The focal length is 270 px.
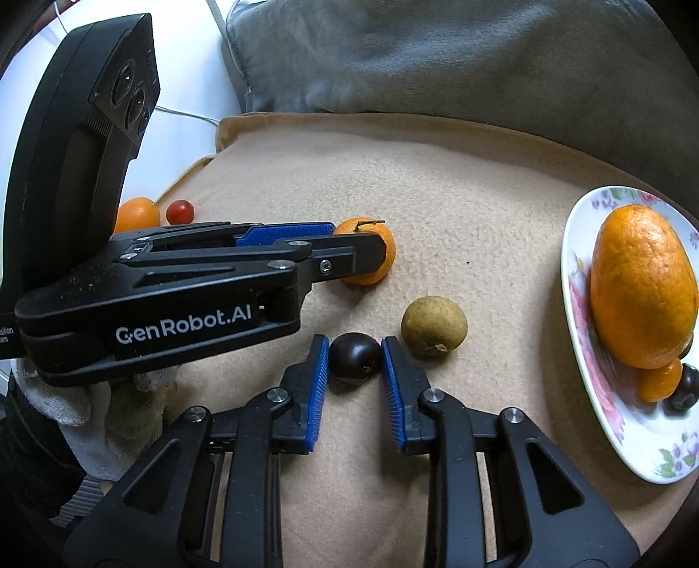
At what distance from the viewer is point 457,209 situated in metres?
0.163

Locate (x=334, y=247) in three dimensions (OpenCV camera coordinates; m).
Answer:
(-0.006, -0.011, 0.108)

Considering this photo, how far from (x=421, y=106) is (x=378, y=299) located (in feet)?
0.603

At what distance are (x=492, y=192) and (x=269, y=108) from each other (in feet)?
1.049

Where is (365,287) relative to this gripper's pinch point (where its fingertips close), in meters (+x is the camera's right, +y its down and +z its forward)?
(0.007, -0.030, 0.020)

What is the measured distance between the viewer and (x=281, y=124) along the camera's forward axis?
0.999 feet

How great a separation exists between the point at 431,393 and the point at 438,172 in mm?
166

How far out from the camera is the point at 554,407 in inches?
3.30

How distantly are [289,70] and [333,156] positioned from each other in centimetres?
15.5

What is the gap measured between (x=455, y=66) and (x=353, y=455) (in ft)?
0.839

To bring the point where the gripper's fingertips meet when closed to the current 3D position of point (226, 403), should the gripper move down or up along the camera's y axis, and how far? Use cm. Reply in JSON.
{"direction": "down", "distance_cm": 3.3}

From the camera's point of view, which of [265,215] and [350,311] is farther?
[265,215]

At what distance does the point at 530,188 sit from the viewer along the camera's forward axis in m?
0.155

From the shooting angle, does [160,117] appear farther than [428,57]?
Yes

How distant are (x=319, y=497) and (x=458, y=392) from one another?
0.257 ft

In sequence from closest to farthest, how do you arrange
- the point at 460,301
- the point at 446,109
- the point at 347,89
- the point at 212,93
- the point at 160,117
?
the point at 460,301 < the point at 446,109 < the point at 347,89 < the point at 160,117 < the point at 212,93

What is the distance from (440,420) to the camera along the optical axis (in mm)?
67

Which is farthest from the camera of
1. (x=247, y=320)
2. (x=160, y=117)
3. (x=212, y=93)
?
(x=212, y=93)

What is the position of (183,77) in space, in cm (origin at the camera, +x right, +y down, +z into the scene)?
(-23.5, -27.9, 24.5)

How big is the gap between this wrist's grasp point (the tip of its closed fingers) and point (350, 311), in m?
0.023

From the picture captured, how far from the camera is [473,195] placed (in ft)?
0.546

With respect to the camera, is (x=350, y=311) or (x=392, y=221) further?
(x=392, y=221)

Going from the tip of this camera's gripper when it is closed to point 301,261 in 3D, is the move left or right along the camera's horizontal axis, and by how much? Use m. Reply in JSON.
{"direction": "left", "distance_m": 0.018}

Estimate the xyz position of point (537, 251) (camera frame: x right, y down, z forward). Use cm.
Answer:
(10.9, -1.4, 13.0)

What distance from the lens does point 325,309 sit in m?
0.147

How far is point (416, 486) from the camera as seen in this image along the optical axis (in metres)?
0.084

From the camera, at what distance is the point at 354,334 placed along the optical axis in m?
0.118
